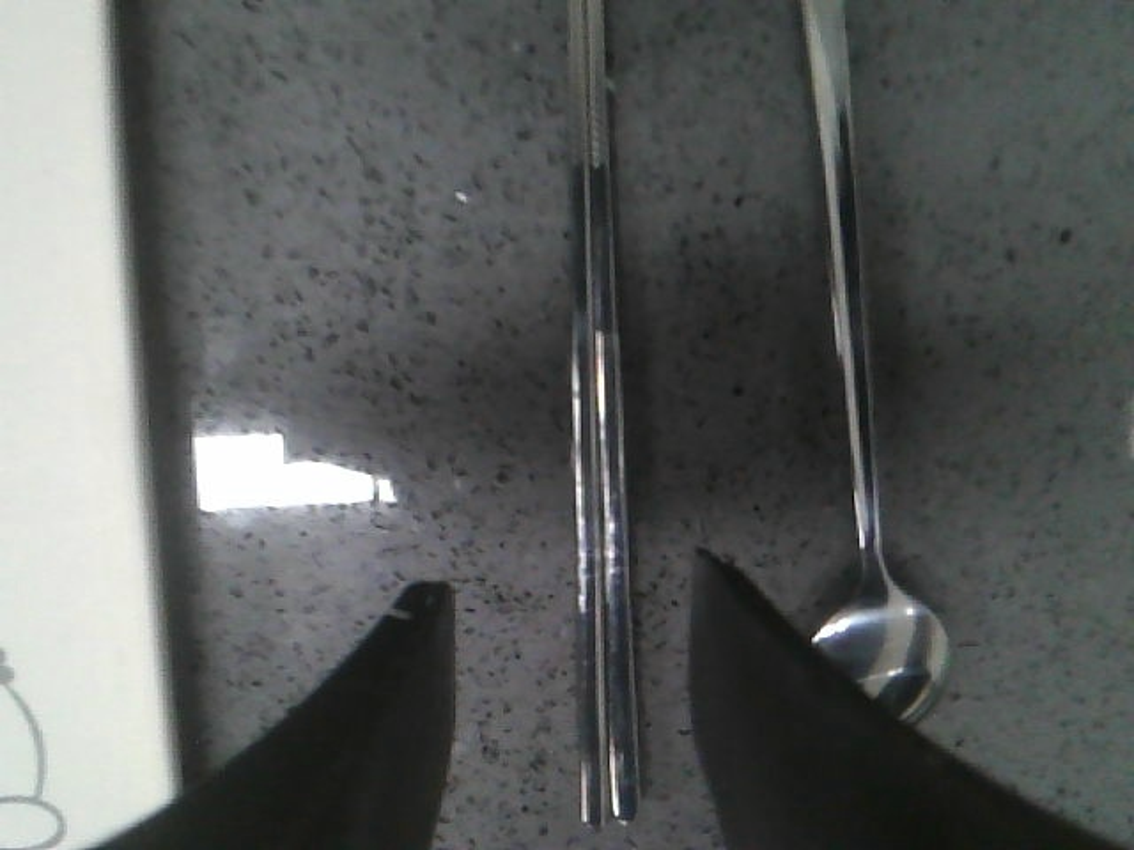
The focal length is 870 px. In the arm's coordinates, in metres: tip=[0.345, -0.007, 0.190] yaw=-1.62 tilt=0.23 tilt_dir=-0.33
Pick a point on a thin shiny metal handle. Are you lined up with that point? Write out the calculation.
Thin shiny metal handle: pixel (840, 176)
Going straight down, the gripper lands at: (557, 502)
Error right in the picture: about 0.063 m
Error up in the picture: about 0.068 m
Picture right, in the arm's axes = (cos(yaw), sin(yaw)) = (cos(-1.62), sin(-1.62)) = (-0.049, -0.999)
Picture up, in the arm's axes = (-sin(yaw), cos(yaw)) = (0.999, -0.049)
Move = error right * picture right + error up * picture up = 0.063 * (-0.049, -0.999) + 0.068 * (0.999, -0.049) = (0.065, -0.066) m
New position = tip + move = (0.345, -0.007) + (0.065, -0.066) = (0.410, -0.073) m
Length of the move = sqrt(0.065^2 + (-0.066)^2) = 0.093 m
Lined up (within 0.02 m)? 0.093 >= 0.02, so no
